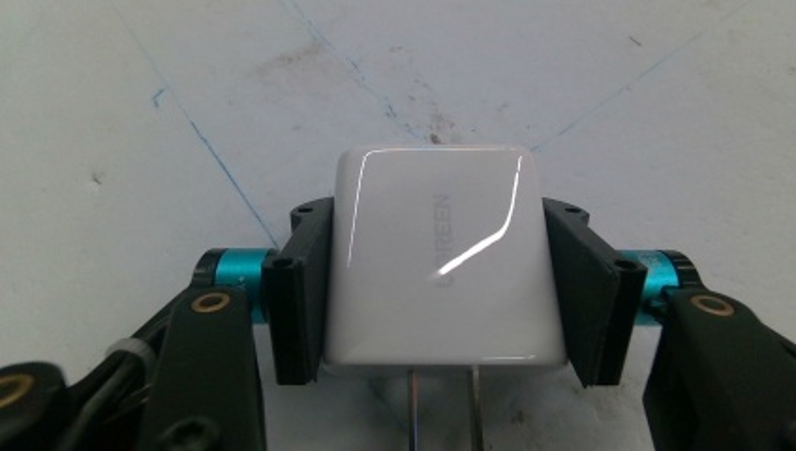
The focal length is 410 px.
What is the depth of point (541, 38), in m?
0.15
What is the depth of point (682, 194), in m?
0.12
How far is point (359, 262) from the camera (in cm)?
8.1
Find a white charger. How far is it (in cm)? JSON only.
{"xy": [443, 303], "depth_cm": 7.7}
